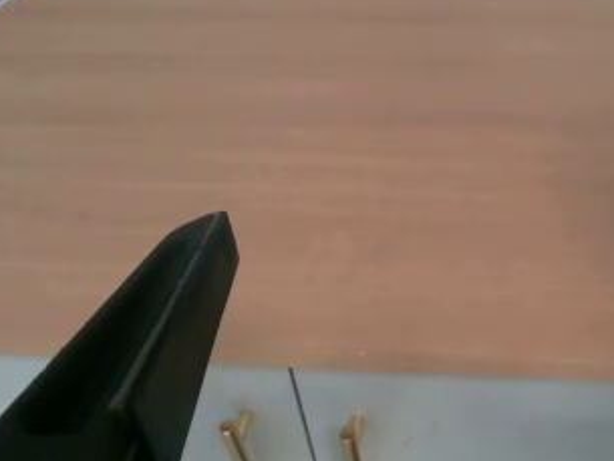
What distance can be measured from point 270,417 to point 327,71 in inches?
13.45

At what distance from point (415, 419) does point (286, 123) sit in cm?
28.1

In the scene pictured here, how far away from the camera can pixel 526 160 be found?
0.496 metres

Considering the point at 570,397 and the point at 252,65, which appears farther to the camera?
the point at 252,65

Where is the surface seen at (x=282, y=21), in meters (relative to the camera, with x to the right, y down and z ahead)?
(-0.022, -0.226, 0.732)

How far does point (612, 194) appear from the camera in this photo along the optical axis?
1.483ft

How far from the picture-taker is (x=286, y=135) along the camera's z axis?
558 millimetres

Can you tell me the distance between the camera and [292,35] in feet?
2.296

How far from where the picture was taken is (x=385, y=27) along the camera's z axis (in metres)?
0.697

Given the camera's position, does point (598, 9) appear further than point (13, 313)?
Yes

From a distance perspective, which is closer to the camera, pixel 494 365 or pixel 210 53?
pixel 494 365

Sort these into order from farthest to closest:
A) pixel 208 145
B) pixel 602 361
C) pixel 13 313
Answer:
pixel 208 145 → pixel 13 313 → pixel 602 361

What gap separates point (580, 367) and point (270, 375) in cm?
18.0

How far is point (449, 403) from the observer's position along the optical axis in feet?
1.267

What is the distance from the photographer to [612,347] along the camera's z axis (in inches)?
13.92

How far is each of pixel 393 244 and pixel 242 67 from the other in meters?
0.295

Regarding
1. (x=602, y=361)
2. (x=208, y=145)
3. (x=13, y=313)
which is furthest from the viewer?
(x=208, y=145)

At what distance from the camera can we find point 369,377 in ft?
1.231

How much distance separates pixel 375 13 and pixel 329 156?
27.1cm

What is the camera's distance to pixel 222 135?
22.48 inches

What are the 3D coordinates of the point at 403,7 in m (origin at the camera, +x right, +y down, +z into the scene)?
(0.110, -0.249, 0.729)

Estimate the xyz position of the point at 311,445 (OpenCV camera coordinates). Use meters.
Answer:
(0.004, 0.151, 0.458)

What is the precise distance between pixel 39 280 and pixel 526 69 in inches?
17.51
